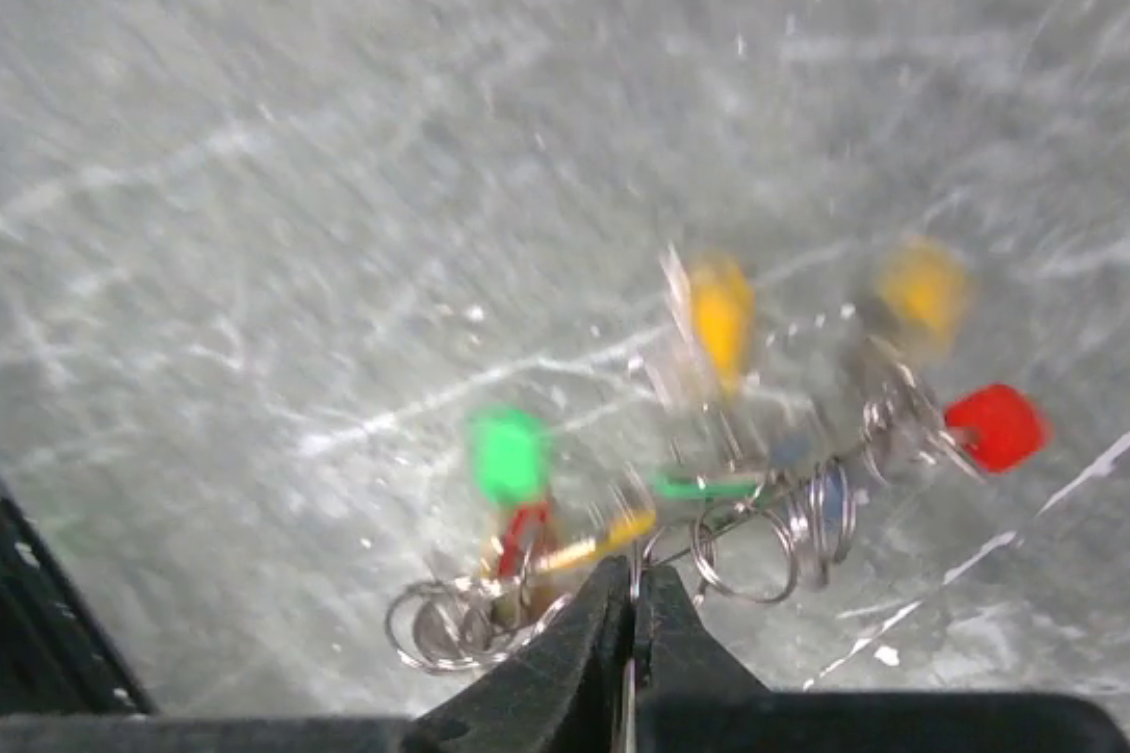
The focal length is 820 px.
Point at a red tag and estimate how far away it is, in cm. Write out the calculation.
Position in the image: (1004, 431)
Endpoints: (974, 391), (1024, 460)
Apparent size = √((1024 - 974)² + (460 - 391)²) = 85 px
Real size ≈ 3.1 cm
Distance = focal length × real size / apparent size = 820 × 3.1 / 85 = 29.9 cm
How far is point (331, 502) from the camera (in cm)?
33.2
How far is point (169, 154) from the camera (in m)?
0.34
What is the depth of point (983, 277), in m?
0.30
